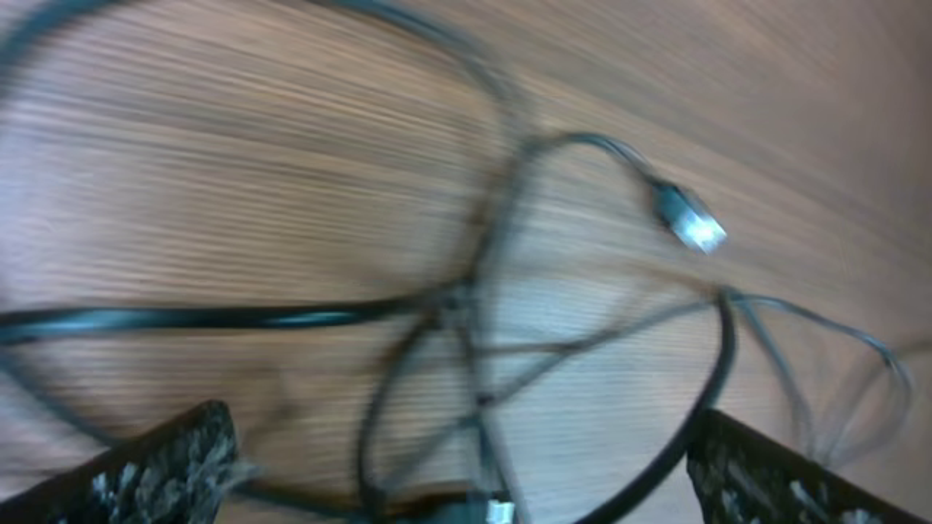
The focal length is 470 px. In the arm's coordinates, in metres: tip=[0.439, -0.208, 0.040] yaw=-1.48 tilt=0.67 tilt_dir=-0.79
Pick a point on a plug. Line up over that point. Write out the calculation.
Plug: pixel (680, 210)
Where the gripper would land: (371, 368)
Gap right in the picture ≈ 0.131 m
Gap up in the picture ≈ 0.052 m
Picture right, in the arm's axes = (cos(yaw), sin(yaw)) = (cos(-1.48), sin(-1.48)) = (0.091, -0.996)
Picture up, in the arm's axes = (-sin(yaw), cos(yaw)) = (0.996, 0.091)
Move = gap right × picture right + gap up × picture up = 0.131 × (0.091, -0.996) + 0.052 × (0.996, 0.091) = (0.064, -0.126) m
New position = tip + move = (0.439, -0.208) + (0.064, -0.126) = (0.503, -0.334) m
Distance to move = √(0.064² + (-0.126)²) = 0.141 m
Already lined up (within 0.02 m)? 0.141 ≥ 0.02, so no
